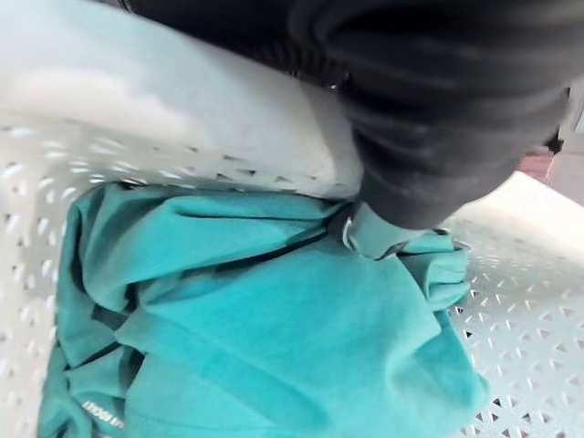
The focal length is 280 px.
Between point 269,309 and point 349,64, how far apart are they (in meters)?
0.076

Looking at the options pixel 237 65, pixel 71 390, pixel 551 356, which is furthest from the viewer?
pixel 551 356

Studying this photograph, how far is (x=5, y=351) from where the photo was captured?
8.6cm

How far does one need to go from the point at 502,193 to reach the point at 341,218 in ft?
0.171

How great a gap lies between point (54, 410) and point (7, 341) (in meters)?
0.051

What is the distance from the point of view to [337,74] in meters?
0.057

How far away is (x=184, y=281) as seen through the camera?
0.302ft

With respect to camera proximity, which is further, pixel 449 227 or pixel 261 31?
pixel 449 227

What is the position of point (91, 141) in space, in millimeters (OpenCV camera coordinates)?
(-49, -21, 66)

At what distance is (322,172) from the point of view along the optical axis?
0.071 meters

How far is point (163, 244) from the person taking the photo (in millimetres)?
84

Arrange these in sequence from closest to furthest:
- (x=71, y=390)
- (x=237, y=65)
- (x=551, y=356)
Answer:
1. (x=237, y=65)
2. (x=71, y=390)
3. (x=551, y=356)

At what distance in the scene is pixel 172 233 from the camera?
8.5 cm

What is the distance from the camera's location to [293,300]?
95mm

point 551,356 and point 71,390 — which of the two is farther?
point 551,356

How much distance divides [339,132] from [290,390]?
0.085 metres

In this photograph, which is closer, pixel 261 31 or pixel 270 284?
pixel 261 31

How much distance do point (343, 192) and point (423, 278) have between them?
72 mm

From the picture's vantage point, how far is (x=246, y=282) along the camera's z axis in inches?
3.63

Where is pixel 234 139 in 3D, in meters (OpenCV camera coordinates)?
(-0.014, -0.019, 0.060)

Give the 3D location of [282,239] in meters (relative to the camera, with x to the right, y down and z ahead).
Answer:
(-0.005, 0.004, 0.092)

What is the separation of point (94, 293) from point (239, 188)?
0.060m

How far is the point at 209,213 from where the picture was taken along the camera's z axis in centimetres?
9.0
